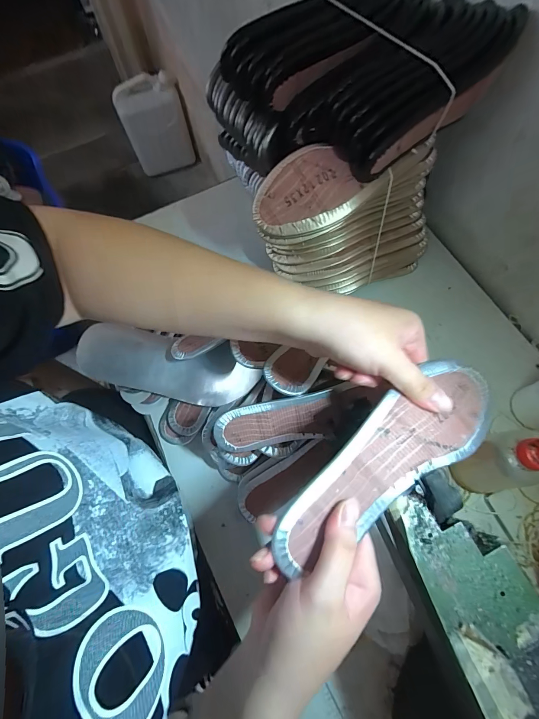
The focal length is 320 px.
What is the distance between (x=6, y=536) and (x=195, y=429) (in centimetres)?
24.9

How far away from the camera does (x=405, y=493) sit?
0.222 metres

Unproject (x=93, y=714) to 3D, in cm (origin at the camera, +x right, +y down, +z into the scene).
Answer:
(-8.3, 16.9, 14.8)

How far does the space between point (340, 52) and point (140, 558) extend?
46.3 cm

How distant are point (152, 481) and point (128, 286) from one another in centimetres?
16.6

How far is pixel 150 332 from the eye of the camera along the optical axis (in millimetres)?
436

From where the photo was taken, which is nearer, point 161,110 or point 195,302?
point 195,302

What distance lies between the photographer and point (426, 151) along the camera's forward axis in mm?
361

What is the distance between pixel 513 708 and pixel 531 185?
0.477 m

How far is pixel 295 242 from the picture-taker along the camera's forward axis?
405mm

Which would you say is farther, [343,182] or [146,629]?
[343,182]

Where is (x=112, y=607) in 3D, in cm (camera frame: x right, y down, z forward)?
(-9.3, 14.7, 18.7)

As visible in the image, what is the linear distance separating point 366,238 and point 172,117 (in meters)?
1.433

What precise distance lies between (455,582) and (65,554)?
0.249m

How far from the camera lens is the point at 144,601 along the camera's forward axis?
0.201 metres

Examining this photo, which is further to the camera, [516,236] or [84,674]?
[516,236]

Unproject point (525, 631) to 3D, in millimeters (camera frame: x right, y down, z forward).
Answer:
(162, 173, 193)

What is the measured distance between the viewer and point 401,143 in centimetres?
30.1

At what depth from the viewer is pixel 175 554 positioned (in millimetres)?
246

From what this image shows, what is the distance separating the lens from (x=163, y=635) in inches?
7.64

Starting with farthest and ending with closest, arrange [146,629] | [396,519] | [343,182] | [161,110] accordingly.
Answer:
[161,110]
[343,182]
[396,519]
[146,629]

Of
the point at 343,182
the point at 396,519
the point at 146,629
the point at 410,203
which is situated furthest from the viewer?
the point at 410,203

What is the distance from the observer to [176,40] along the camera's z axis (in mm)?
1156
